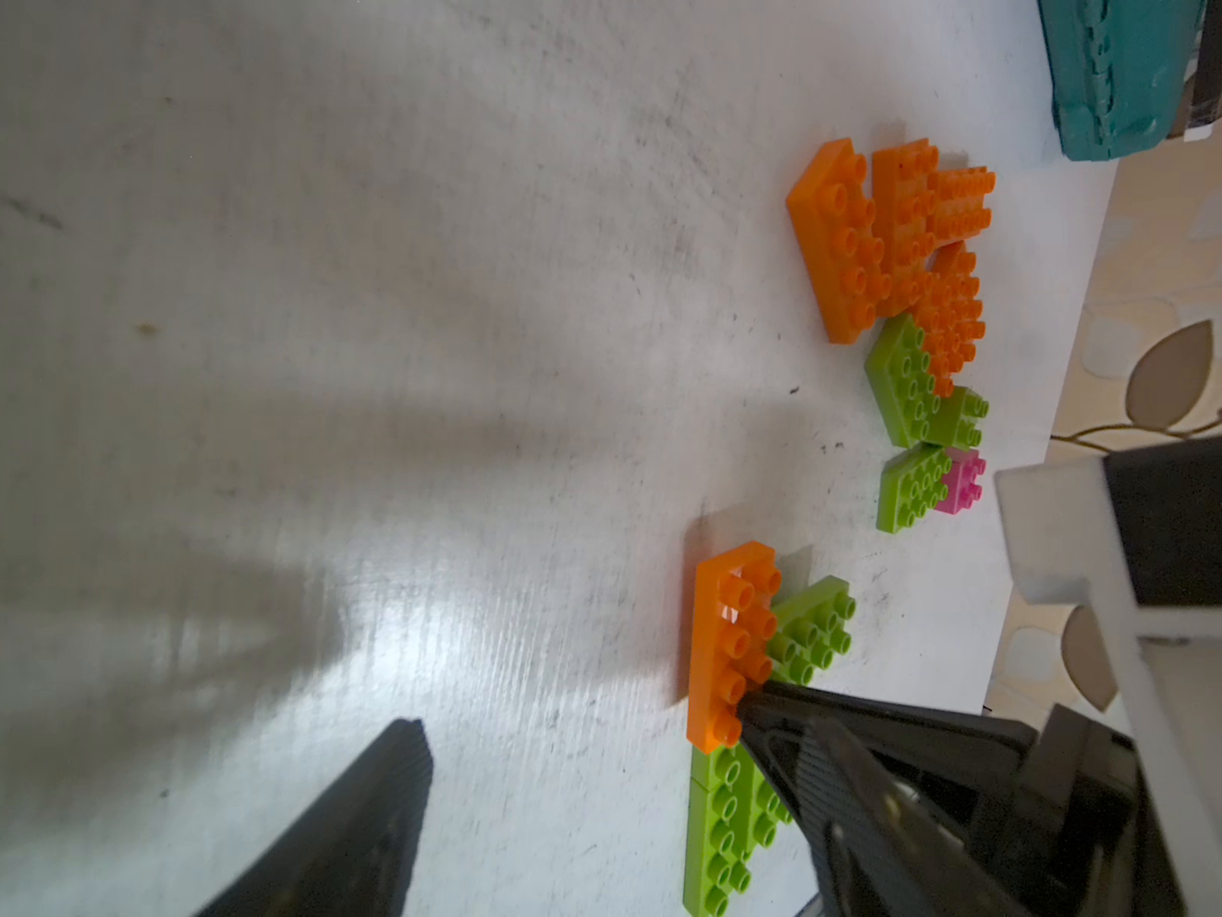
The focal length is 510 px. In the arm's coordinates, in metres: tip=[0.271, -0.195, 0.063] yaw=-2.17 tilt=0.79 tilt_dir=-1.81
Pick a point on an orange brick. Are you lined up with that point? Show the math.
Orange brick: at (738, 581)
Where the gripper would land if lowered vertically: (485, 638)
Offset right in the image ≈ 0.077 m
Offset up in the image ≈ -0.002 m
Image right, in the arm's axes = (cos(yaw), sin(yaw)) = (cos(-2.17), sin(-2.17)) = (-0.564, -0.826)
Image up, in the arm's axes = (-sin(yaw), cos(yaw)) = (0.826, -0.564)
Move = offset right * image right + offset up * image up = 0.077 * (-0.564, -0.826) + (-0.002) * (0.826, -0.564) = (-0.045, -0.062) m
Target = tip + move = (0.271, -0.195) + (-0.045, -0.062) = (0.226, -0.257) m
Length of the move = sqrt((-0.045)^2 + (-0.062)^2) = 0.077 m
Lined up (within 0.02 m)? 0.077 >= 0.02, so no
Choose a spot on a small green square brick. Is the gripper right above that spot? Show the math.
Small green square brick: at (901, 380)
Where the gripper would land if lowered vertically: (485, 638)
Offset right in the image ≈ 0.210 m
Offset up in the image ≈ 0.049 m
Image right, in the arm's axes = (cos(yaw), sin(yaw)) = (cos(-2.17), sin(-2.17)) = (-0.564, -0.826)
Image up, in the arm's axes = (-sin(yaw), cos(yaw)) = (0.826, -0.564)
Move = offset right * image right + offset up * image up = 0.210 * (-0.564, -0.826) + 0.049 * (0.826, -0.564) = (-0.078, -0.201) m
Target = tip + move = (0.271, -0.195) + (-0.078, -0.201) = (0.193, -0.396) m
Length of the move = sqrt((-0.078)^2 + (-0.201)^2) = 0.216 m
Lined up (within 0.02 m)? 0.216 >= 0.02, so no
